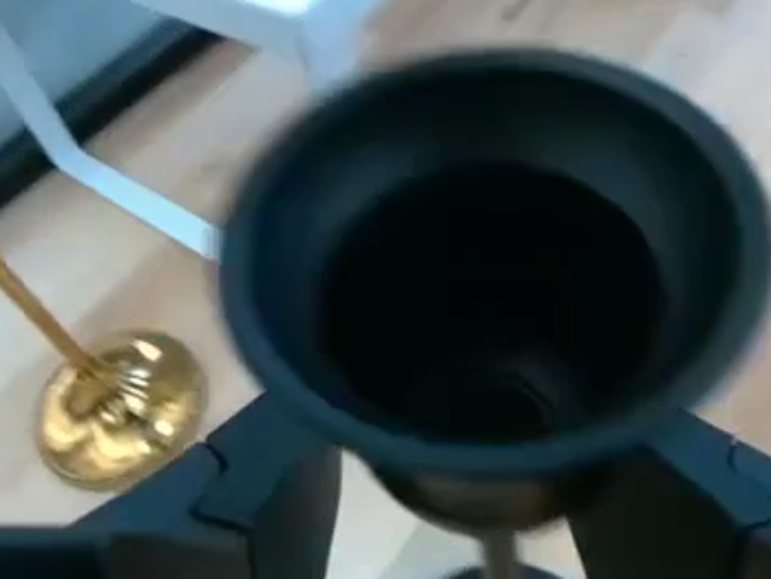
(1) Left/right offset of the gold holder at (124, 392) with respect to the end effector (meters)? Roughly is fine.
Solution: left 0.11 m
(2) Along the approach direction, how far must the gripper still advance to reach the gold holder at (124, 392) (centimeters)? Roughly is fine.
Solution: about 14 cm
